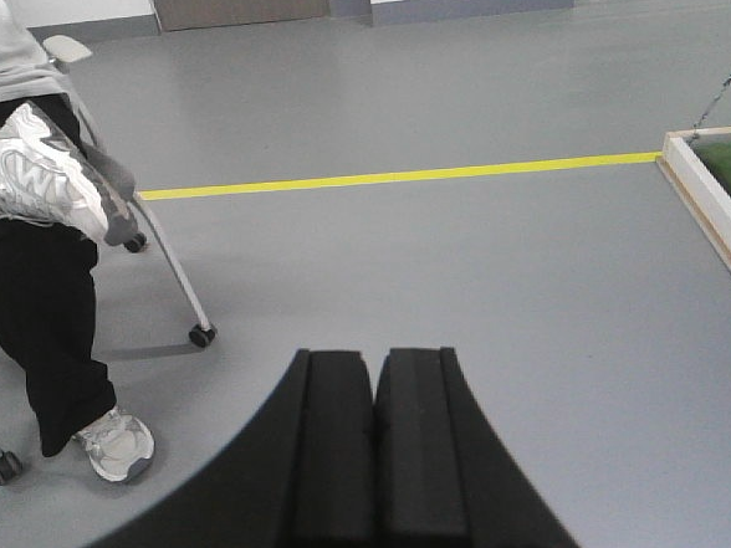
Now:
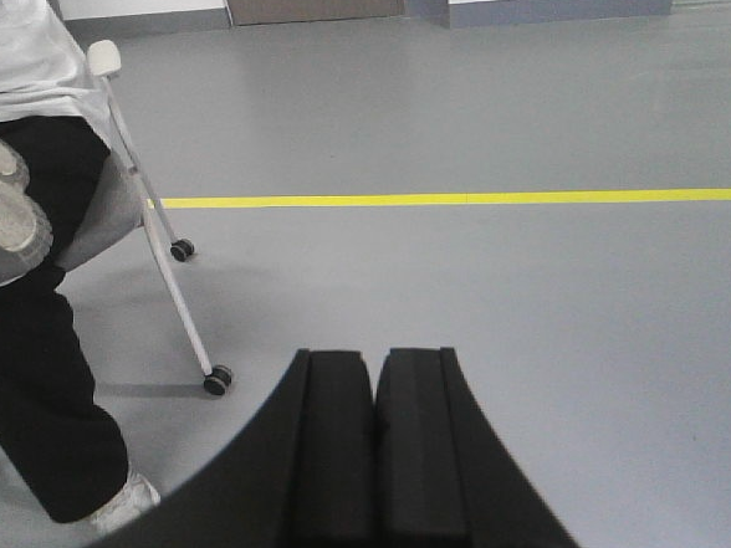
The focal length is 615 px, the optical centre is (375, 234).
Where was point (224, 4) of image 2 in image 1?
[152, 10]
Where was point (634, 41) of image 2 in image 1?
[542, 32]
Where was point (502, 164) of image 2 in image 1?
[427, 146]
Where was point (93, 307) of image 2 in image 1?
hidden
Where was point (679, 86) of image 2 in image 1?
[581, 70]
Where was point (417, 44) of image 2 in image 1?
[344, 42]
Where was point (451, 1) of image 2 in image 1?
[373, 1]
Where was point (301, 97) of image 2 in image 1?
[235, 96]
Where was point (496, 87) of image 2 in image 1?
[419, 78]
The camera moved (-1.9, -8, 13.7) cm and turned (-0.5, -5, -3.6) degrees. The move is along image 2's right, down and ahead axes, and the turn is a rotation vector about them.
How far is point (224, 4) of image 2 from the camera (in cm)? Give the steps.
Match in image 1: (152, 10)
Lens distortion: small
With the camera's turn undone = (152, 10) rotated by (0.5, 5, 3.6) degrees = (225, -2)
Disparity in y = -2 - 4 = -6 px, too small to triangulate
Depth by eye ~ 323.5 cm
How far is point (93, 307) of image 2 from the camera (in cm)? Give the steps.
Match in image 1: hidden, so can't triangulate
Depth by eye ~ 154.4 cm
